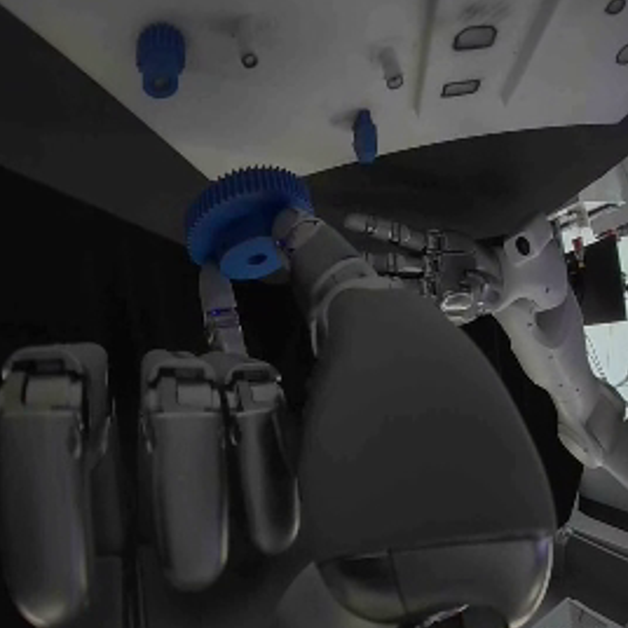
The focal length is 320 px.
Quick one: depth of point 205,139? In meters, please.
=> 0.185 m
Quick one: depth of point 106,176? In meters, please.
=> 0.191 m
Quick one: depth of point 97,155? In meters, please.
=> 0.166 m
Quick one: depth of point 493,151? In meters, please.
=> 0.264 m
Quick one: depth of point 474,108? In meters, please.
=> 0.190 m
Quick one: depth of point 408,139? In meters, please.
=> 0.232 m
